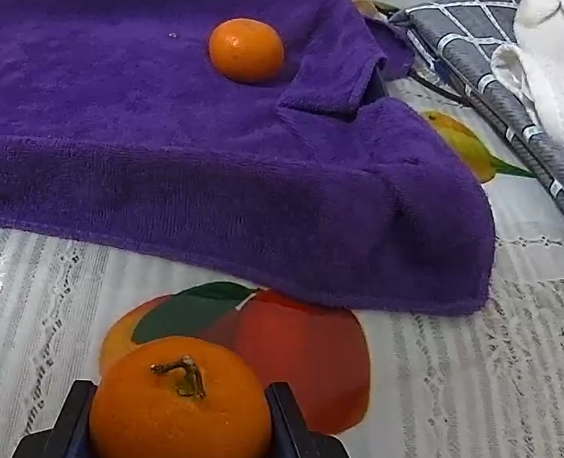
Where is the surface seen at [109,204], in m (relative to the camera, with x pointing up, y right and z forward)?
(0.009, -0.057, 0.151)

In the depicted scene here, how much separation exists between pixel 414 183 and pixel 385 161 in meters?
0.019

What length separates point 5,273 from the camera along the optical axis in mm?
145

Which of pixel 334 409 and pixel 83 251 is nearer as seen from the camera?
pixel 334 409

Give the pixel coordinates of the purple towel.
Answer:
(110,133)

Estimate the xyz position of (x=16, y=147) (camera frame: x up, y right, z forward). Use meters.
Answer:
(0.029, -0.086, 0.138)

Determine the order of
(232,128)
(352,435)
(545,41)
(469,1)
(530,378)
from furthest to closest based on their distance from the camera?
(469,1) → (545,41) → (232,128) → (530,378) → (352,435)

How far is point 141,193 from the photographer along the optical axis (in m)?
0.149

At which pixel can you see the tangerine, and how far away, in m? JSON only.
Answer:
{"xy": [179, 434], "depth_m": 0.084}

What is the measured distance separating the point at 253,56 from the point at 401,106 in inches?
3.38

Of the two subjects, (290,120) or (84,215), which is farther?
(290,120)

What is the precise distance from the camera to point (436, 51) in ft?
0.939

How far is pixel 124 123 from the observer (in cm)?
20.4

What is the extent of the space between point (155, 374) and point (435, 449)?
0.090m

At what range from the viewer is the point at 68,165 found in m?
0.143

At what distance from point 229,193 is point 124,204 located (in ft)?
0.115

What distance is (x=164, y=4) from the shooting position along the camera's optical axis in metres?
0.287

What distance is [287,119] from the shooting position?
21.8cm

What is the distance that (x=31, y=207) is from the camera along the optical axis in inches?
5.94
